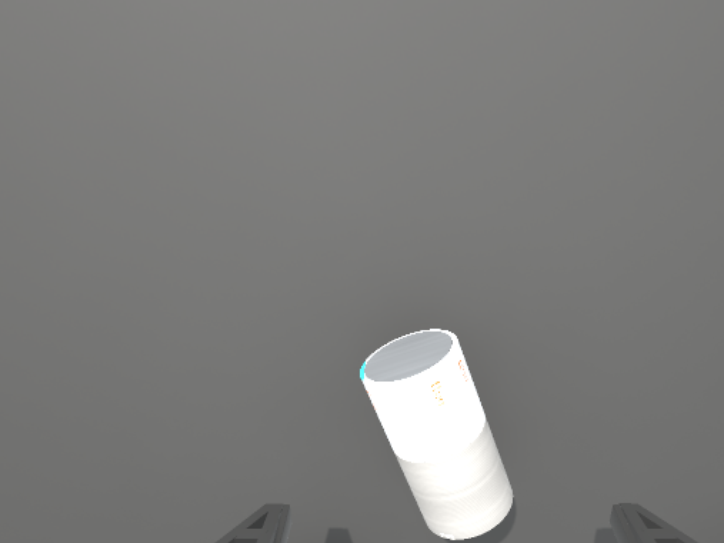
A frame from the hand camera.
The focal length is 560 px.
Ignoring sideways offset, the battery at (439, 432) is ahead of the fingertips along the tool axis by 0.9 cm.
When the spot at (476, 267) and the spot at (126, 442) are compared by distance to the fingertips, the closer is the spot at (476, 267).
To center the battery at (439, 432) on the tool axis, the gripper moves 0.3 cm to the left and 1.7 cm up.
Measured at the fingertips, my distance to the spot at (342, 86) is 10.2 cm.
